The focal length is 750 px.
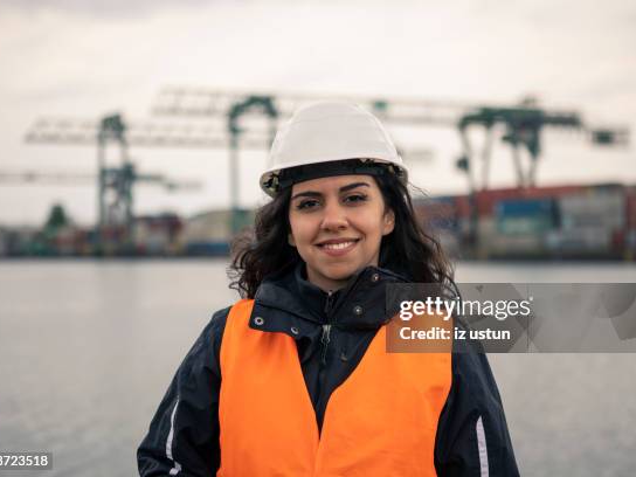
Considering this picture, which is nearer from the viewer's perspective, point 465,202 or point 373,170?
point 373,170

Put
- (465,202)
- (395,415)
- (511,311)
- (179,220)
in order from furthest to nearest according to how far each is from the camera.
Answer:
(179,220) → (465,202) → (511,311) → (395,415)

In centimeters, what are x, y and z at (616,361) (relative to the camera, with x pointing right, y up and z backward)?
(350, -144, -879)

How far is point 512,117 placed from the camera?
42.5m

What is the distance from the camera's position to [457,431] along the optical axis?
167 centimetres

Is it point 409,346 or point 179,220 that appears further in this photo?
point 179,220

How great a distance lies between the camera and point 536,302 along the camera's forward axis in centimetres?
200

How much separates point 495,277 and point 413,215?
23.7 meters

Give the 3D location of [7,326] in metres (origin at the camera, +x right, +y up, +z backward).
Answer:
(-5.23, -1.49, -12.70)

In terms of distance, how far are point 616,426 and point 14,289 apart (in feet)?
71.3

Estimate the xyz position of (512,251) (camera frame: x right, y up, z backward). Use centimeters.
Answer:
(1133, -78, -4370)

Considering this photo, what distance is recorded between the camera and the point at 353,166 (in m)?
1.86

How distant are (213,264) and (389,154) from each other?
153 feet

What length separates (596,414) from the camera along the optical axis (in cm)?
591

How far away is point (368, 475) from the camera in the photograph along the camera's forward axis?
1614 mm

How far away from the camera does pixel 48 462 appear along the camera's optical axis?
443 centimetres

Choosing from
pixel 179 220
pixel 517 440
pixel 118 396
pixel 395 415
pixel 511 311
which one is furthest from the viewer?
pixel 179 220

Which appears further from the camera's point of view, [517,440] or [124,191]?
[124,191]

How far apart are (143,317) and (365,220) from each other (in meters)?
12.6

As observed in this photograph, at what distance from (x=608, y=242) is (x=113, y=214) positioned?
110ft

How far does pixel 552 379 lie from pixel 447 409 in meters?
6.38

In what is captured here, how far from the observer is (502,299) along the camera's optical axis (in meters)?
1.93

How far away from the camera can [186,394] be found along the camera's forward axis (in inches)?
70.2
